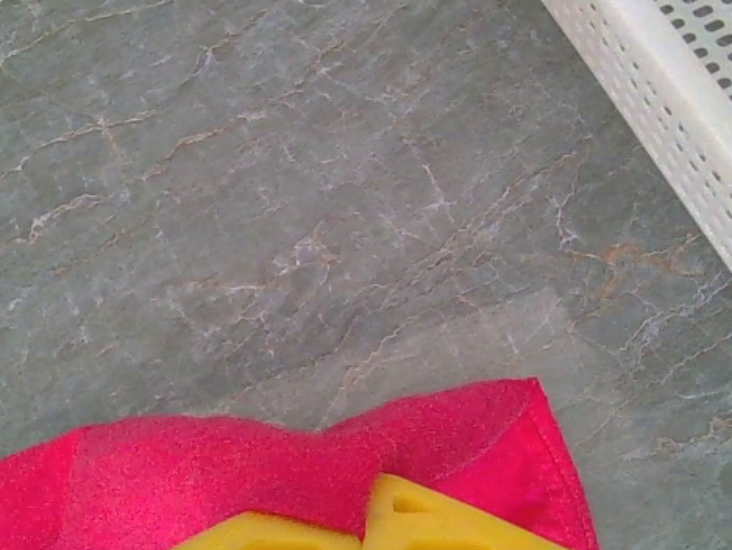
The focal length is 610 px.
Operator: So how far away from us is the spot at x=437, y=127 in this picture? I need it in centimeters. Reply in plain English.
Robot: The camera is separated from the spot at x=437, y=127 by 30.2 centimeters.
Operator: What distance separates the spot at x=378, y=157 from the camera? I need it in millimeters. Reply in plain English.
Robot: Relative to the camera, the spot at x=378, y=157 sits at a depth of 301 millimeters.
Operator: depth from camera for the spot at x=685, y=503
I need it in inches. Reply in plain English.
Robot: In camera coordinates, the spot at x=685, y=503 has a depth of 9.7 inches.
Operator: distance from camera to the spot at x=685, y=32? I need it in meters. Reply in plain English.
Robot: Seen from the camera, the spot at x=685, y=32 lies at a depth of 0.295 meters.
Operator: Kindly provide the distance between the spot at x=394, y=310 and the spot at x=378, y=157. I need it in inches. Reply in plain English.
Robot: The straight-line distance between the spot at x=394, y=310 and the spot at x=378, y=157 is 3.1 inches.
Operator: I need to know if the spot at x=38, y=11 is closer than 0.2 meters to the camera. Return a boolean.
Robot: false
